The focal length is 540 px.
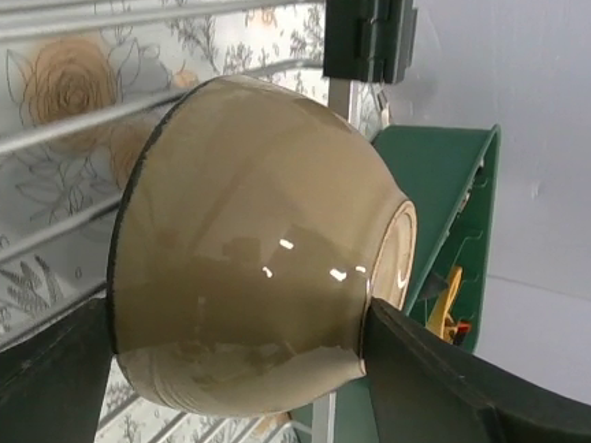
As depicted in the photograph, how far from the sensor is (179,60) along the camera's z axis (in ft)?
0.718

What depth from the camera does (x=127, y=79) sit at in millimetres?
196

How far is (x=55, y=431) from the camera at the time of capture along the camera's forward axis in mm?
97

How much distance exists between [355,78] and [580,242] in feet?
1.456

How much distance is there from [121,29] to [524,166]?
40.6 cm

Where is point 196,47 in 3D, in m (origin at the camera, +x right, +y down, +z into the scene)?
(-0.042, -0.073, 0.226)

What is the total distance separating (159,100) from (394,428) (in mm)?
153

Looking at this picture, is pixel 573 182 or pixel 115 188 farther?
pixel 573 182

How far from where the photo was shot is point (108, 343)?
136 mm

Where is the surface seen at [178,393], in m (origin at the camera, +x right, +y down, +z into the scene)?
(-0.032, 0.047, 0.142)

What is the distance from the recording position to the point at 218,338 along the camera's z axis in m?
0.133

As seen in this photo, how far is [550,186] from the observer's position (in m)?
0.504

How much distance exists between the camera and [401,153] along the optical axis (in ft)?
1.309

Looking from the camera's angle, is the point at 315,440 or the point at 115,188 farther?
the point at 315,440

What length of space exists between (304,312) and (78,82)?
0.111 meters

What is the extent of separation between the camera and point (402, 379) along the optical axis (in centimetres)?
11.3

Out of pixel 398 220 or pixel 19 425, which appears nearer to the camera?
pixel 19 425

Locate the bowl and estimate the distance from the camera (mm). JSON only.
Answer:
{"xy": [256, 261], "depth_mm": 133}
